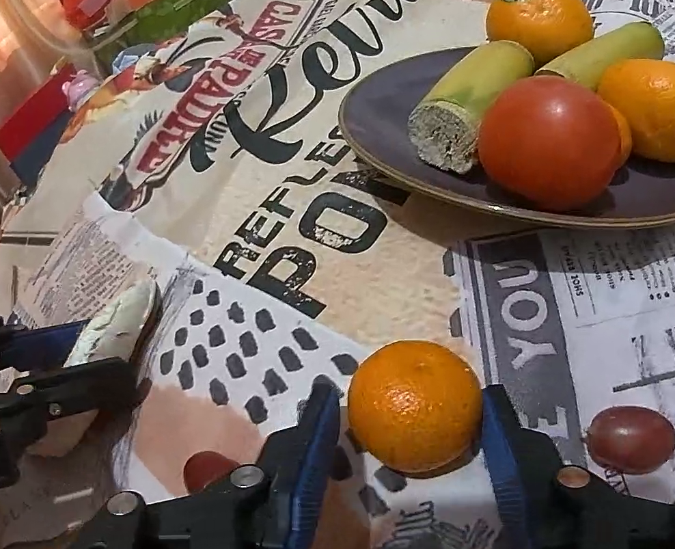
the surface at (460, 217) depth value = 17 cm
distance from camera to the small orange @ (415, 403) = 10 cm
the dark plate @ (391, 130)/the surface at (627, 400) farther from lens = The dark plate @ (391, 130)
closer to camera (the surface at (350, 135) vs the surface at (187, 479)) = The surface at (187, 479)
